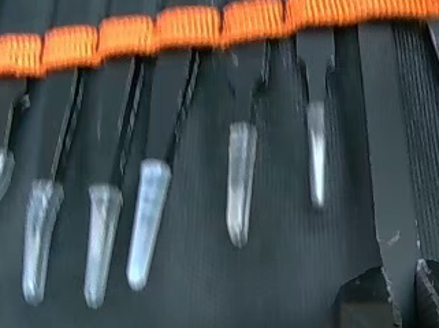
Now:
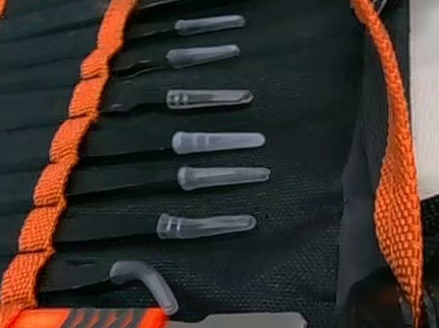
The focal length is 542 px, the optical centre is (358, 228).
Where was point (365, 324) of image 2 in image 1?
on the gripper
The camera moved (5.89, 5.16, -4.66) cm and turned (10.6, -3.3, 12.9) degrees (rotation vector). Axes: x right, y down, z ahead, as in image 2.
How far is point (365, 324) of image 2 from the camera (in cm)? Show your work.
Same point in image 1: it moves with the camera, so can't triangulate
Estimated depth ≈ 7.0 cm
